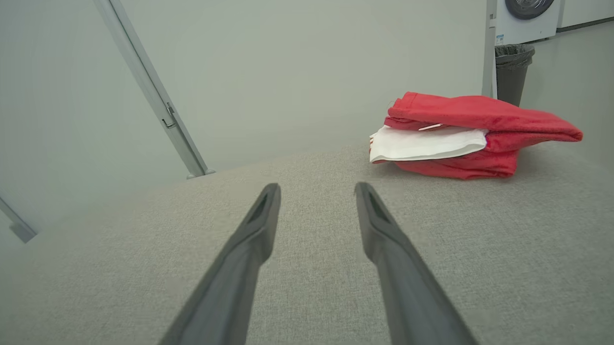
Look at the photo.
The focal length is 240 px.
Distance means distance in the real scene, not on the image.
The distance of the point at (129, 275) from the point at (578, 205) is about 49.1 cm.
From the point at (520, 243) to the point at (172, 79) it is 84.0 cm.
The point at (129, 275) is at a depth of 29.3 cm.
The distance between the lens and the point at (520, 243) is 20.4 cm.
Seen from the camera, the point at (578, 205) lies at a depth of 22.0 cm.
